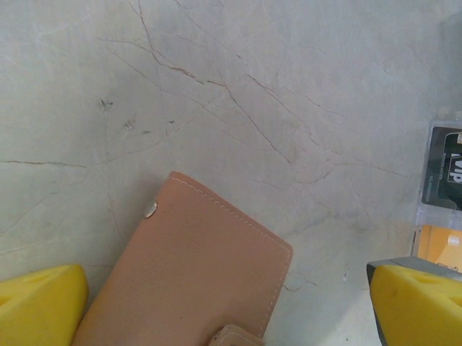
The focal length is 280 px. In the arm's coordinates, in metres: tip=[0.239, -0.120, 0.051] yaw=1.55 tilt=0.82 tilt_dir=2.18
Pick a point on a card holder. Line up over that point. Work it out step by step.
Card holder: pixel (188, 281)
Where the gripper would land: (208, 271)
Offset right in the picture ≈ -0.008 m
Offset up in the picture ≈ -0.001 m
Picture right, in the arm's axes = (cos(yaw), sin(yaw)) = (cos(1.55), sin(1.55)) = (0.021, 1.000)
Picture up, in the arm's axes = (-sin(yaw), cos(yaw)) = (-1.000, 0.021)
Move = offset right × picture right + offset up × picture up = -0.008 × (0.021, 1.000) + (-0.001) × (-1.000, 0.021) = (0.001, -0.008) m
Target = tip + move = (0.239, -0.120) + (0.001, -0.008) = (0.240, -0.128) m
Length of the move = √(0.001² + (-0.008)²) = 0.008 m
Lined up before moving (within 0.02 m)? 0.008 < 0.02, so yes
